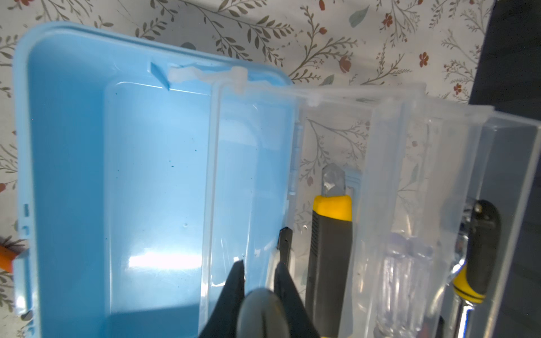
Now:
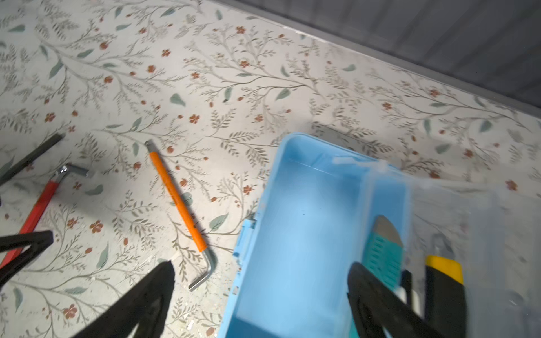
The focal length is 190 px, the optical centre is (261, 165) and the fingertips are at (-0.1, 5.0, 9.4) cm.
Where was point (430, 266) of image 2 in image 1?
[316, 212]
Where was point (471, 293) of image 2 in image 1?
[358, 230]
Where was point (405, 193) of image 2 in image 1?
[292, 114]
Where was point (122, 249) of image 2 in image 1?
out of view
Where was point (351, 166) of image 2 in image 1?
[200, 82]
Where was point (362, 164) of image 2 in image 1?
[210, 78]
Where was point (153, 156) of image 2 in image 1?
out of view
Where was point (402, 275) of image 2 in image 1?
[280, 234]
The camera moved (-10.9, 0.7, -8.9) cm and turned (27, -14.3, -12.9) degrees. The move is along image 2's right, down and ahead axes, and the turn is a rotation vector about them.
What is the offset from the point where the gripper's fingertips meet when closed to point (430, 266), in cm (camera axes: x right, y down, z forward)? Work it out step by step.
Same point in image 1: (316, 212)
Lens distortion: small
Without the rotation = (316, 212) rotated by (-27, 14.3, 12.9) degrees = (371, 371)
Shift in y = 371 - 266 = 105 px
Pixels from centre = 371 - 165 = 206 px
Depth = (focal length * move down - pixels from centre * move ahead) / shift = (190 * 0.7 - 206 * (-8.9)) / 105 = (133 - (-1833.4)) / 105 = 1966.4 / 105 = 18.7 cm
Right of the camera ≈ 16.8 cm
Down from the camera ≈ 9.4 cm
Offset = (right, down, depth) - fingertips = (16.8, 9.4, 18.7) - (-0.1, 5.0, 9.4) = (16.9, 4.4, 9.3) cm
Between the fingers? no
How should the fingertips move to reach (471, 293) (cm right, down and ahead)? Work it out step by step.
Same point in image 1: (358, 230)
Lens distortion: small
Without the rotation = (358, 230) rotated by (-27, 14.3, 12.9) degrees = (452, 447)
Shift in y = 447 - 293 = 154 px
Pixels from centre = 447 - 165 = 282 px
Depth = (focal length * move down - pixels from centre * move ahead) / shift = (190 * 0.7 - 282 * (-8.9)) / 154 = (133 - (-2509.8)) / 154 = 2642.8 / 154 = 17.2 cm
Right of the camera ≈ 19.1 cm
Down from the camera ≈ 10.9 cm
Offset = (right, down, depth) - fingertips = (19.1, 10.9, 17.2) - (-0.1, 5.0, 9.4) = (19.2, 5.9, 7.8) cm
Between the fingers? no
